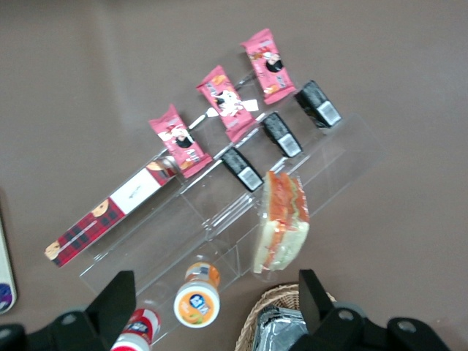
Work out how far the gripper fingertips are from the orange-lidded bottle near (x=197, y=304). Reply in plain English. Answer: The gap between the jaw tips and the orange-lidded bottle near (x=197, y=304) is about 21.6cm.
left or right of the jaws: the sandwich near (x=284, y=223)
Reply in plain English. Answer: With the gripper as reference, the sandwich near (x=284, y=223) sits to the right.
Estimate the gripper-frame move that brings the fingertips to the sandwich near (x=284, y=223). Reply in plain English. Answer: In the end effector's own frame, reaching the sandwich near (x=284, y=223) takes a move of 6.2cm right, 2.1cm down and 16.2cm forward.
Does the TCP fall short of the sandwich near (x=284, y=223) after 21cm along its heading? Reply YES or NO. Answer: NO
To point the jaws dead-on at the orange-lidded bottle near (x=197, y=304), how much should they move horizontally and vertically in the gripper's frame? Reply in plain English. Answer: Aligning the claw with the orange-lidded bottle near (x=197, y=304) in the gripper frame takes 3.9cm left and 12.6cm down.
